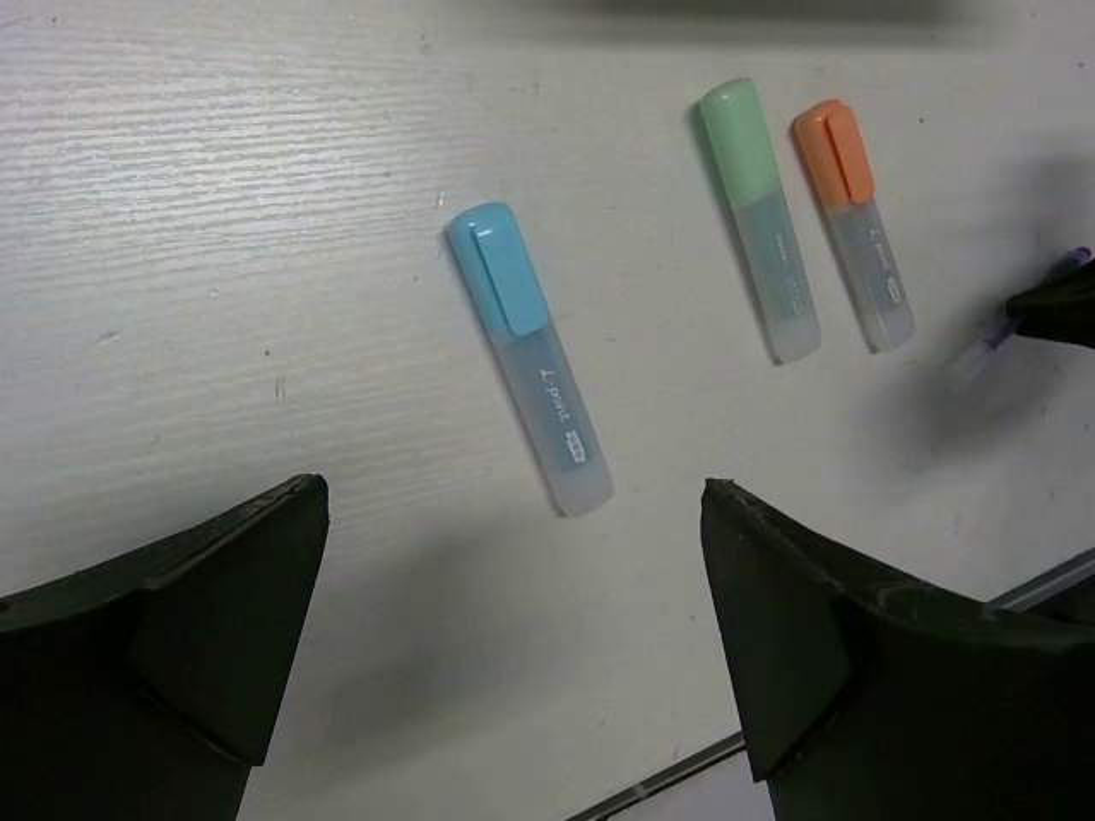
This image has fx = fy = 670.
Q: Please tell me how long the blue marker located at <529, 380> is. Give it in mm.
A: around 119 millimeters
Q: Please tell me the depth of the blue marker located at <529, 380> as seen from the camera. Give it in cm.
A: around 23.9 centimeters
